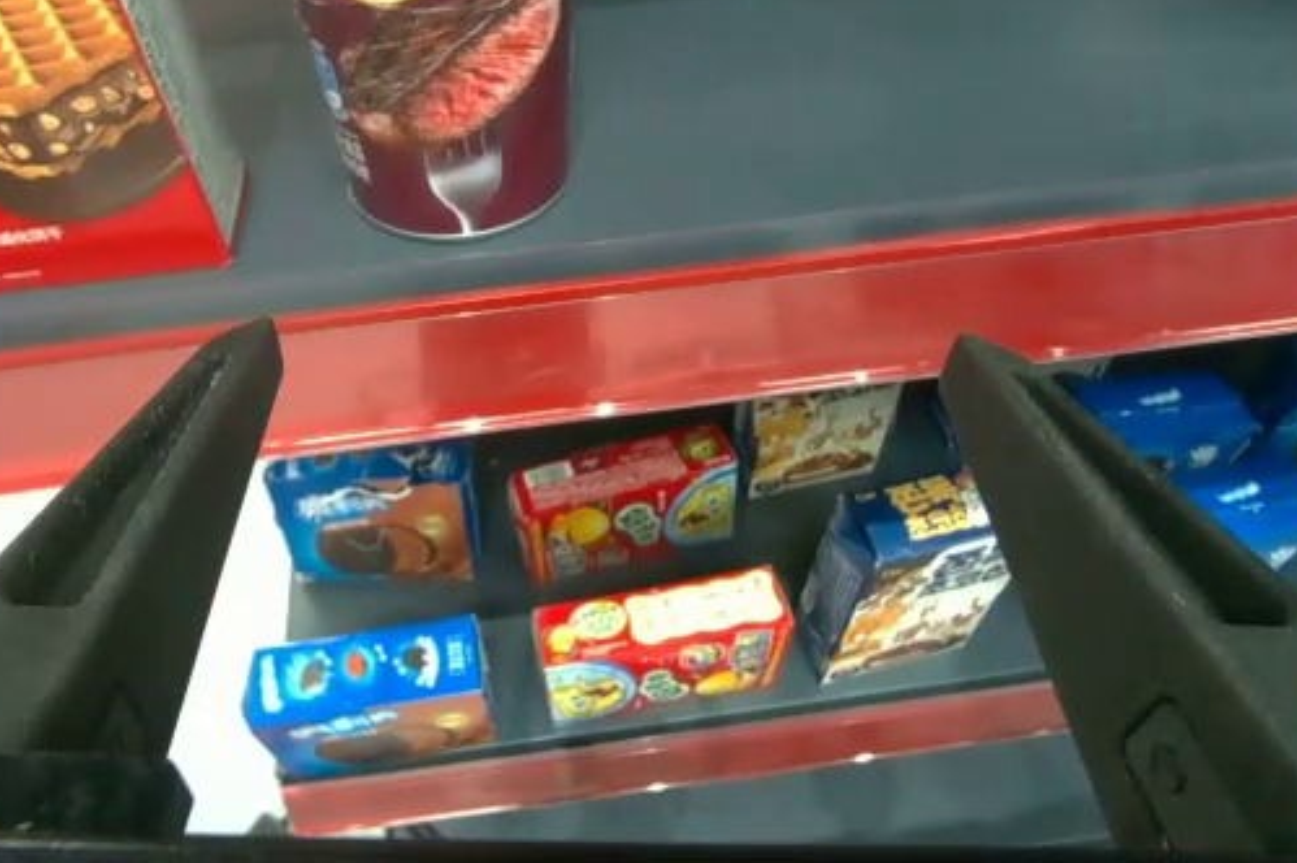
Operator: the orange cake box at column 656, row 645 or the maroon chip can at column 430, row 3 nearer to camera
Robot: the maroon chip can
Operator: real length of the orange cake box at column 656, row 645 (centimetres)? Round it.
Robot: 13 centimetres
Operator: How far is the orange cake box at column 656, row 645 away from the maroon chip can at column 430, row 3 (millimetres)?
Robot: 350 millimetres
